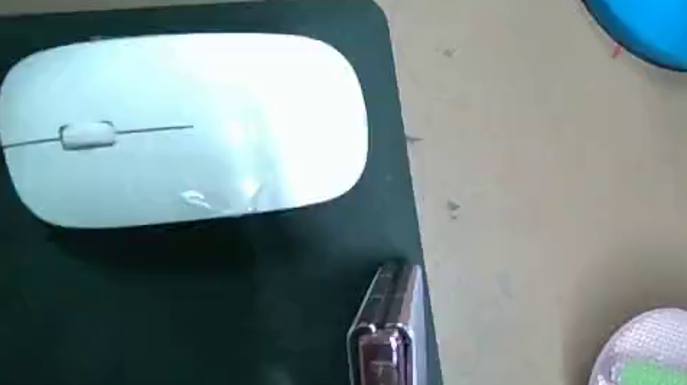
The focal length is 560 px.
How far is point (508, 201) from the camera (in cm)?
23.4
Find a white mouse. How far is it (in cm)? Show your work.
Position in the image: (146, 130)
Endpoints: (1, 142), (365, 112)
Span in the image = sqrt((365 - 1)**2 + (142 - 112)**2) = 365 px
Physical span ~ 11.0 cm
Depth = focal length * physical span / span in the image = 560 * 11.0 / 365 = 16.9 cm
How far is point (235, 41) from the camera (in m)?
0.174
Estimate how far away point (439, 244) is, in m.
0.226
